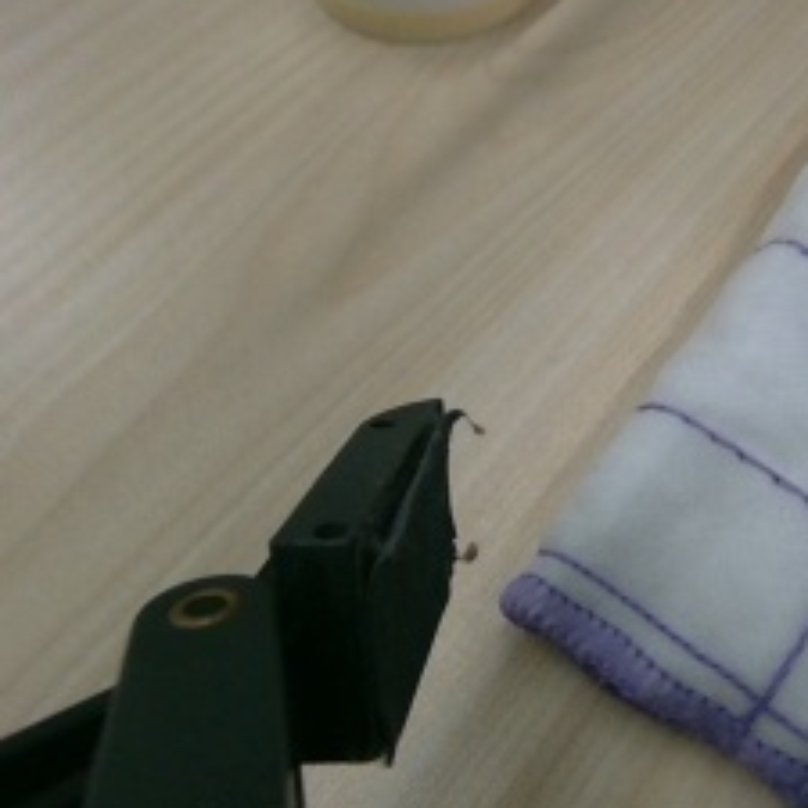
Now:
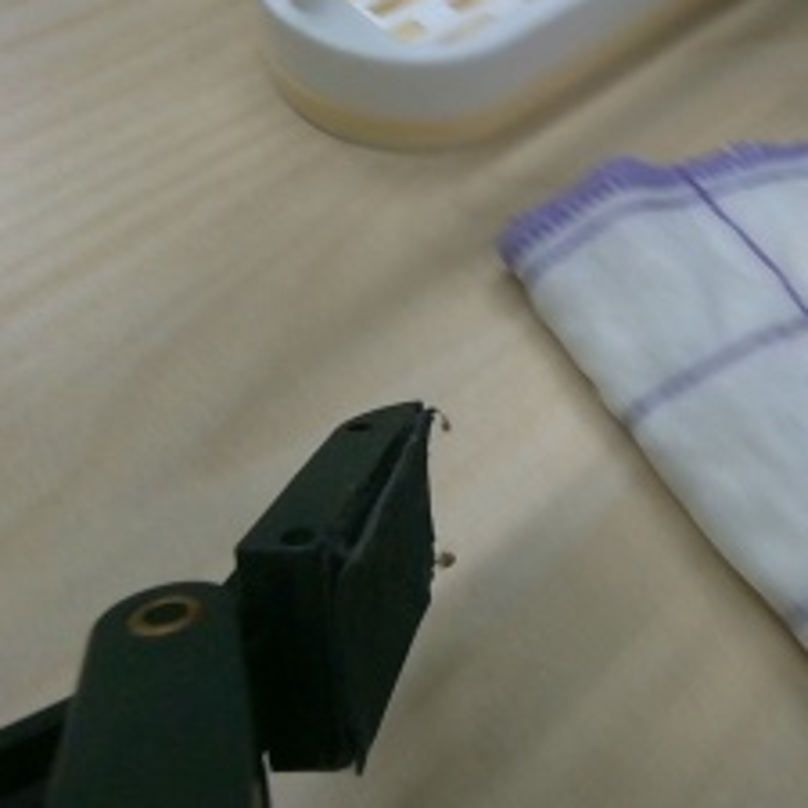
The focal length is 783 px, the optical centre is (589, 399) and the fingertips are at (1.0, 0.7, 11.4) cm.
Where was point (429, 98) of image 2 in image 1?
out of view
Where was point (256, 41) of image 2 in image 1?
out of view
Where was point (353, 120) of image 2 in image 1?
[395, 20]
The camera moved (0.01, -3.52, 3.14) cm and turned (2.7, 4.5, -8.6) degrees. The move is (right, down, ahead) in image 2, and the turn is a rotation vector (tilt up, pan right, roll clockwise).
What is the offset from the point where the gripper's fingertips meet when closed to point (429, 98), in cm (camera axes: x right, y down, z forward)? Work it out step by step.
In image 1: out of view, so can't triangulate
Depth ~ 16.2 cm
Right of the camera = (x - centre x) * depth / focal length = (429 - 589) * 16.2 / 783 = -3.3 cm
Down from the camera = (y - centre y) * depth / focal length = (98 - 399) * 16.2 / 783 = -6.2 cm
From the fingertips = (right, down, depth) - fingertips = (-3.3, -6.2, 16.2) - (1.0, 0.7, 11.4) = (-4.3, -6.9, 4.8) cm
If I closed now, would that point be between the fingertips? no
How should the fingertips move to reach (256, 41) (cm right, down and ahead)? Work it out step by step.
In image 1: out of view, so can't triangulate
Depth ~ 18.4 cm
Right of the camera = (x - centre x) * depth / focal length = (256 - 589) * 18.4 / 783 = -7.8 cm
Down from the camera = (y - centre y) * depth / focal length = (41 - 399) * 18.4 / 783 = -8.4 cm
From the fingertips = (right, down, depth) - fingertips = (-7.8, -8.4, 18.4) - (1.0, 0.7, 11.4) = (-8.8, -9.1, 7.0) cm
If I closed now, would that point be between the fingertips? no
